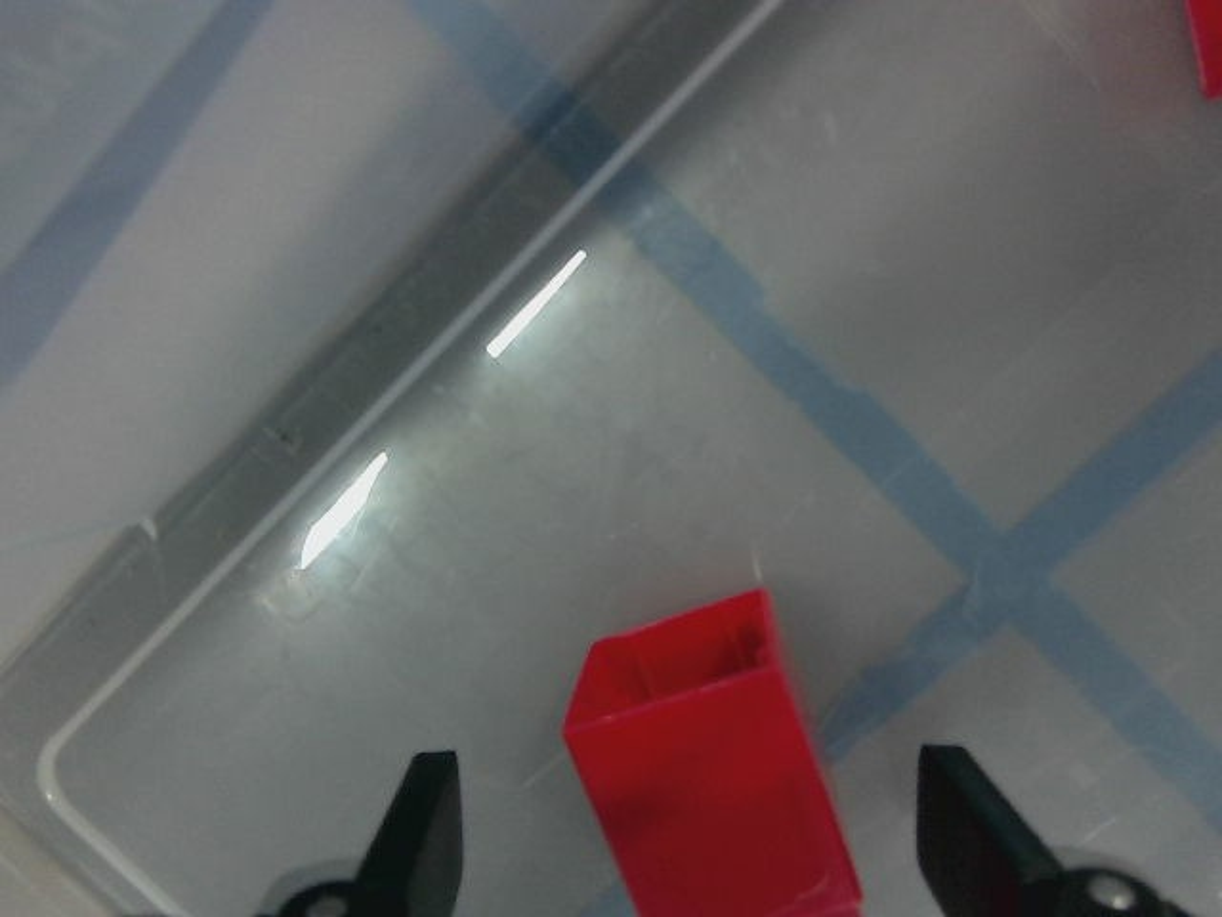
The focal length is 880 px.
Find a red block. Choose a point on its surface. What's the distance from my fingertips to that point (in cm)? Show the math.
Where the fingertips would meet: pixel (684, 778), depth ≈ 16.0 cm
Red block: pixel (684, 736), depth ≈ 11.5 cm
Forward = object depth − fingertip depth = 11.5 − 16.0 = -4.5 cm
Right of the fingertips ≈ -0.3 cm
Down from the fingertips ≈ -2.2 cm
Distance = √(forward² + right² + down²) = √((-4.5)² + (-0.3)² + (-2.2)²) = 5.0 cm
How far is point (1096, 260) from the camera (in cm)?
13.4
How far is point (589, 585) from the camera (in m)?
0.152
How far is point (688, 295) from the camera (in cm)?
14.1
